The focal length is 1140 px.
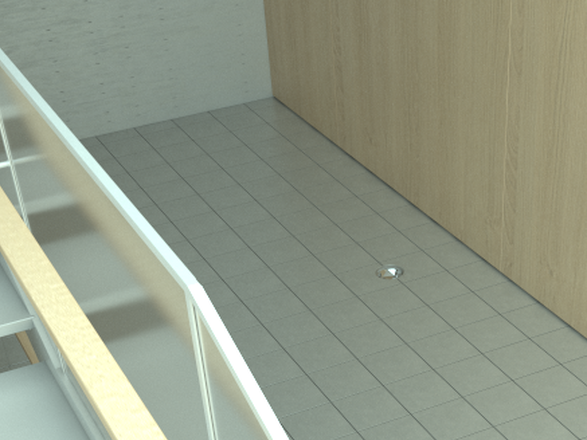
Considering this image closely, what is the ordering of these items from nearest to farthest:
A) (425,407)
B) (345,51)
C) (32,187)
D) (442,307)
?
(32,187)
(425,407)
(442,307)
(345,51)

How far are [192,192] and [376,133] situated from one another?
1406 mm

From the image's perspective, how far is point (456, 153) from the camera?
7.65 meters

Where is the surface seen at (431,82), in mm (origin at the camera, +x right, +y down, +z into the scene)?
(885, -831, 7758)

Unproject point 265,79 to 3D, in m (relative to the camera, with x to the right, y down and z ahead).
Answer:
(-0.22, -1.11, 10.38)

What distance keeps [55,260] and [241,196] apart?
18.4 feet

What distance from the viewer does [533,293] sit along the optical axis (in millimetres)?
7075

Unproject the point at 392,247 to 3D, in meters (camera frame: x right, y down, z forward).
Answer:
(0.66, 0.18, 7.84)

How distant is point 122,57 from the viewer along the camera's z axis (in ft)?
32.2

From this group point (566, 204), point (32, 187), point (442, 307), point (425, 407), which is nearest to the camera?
point (32, 187)

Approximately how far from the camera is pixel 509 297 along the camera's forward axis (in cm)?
714

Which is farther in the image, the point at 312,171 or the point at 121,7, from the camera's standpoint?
the point at 121,7

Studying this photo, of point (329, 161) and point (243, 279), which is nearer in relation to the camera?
point (243, 279)

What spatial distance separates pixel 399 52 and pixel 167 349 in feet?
20.1

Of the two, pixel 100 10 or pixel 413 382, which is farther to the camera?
pixel 100 10

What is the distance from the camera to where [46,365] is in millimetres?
3786

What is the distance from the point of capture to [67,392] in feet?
11.6

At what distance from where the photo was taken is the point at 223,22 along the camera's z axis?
33.0 ft

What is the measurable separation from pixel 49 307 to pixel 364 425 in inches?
148

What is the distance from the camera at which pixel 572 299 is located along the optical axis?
6685 millimetres

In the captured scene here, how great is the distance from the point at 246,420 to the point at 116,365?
528mm

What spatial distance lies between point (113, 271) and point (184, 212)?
20.0ft

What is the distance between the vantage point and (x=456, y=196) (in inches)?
306
